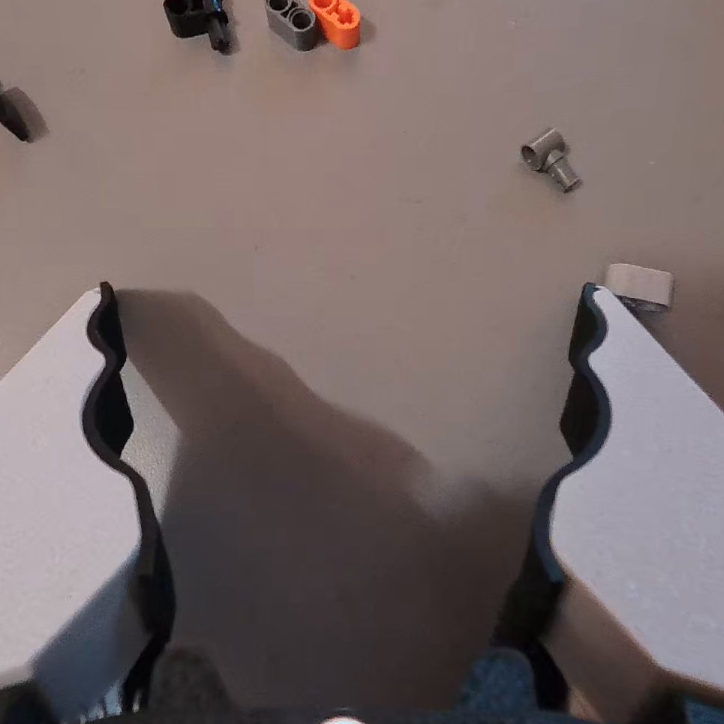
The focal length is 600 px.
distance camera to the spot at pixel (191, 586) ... 13.8 cm
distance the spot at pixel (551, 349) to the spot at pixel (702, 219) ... 5.2 cm
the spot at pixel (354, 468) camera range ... 14.2 cm
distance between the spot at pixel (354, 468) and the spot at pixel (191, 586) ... 4.5 cm
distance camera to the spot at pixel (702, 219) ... 15.3 cm
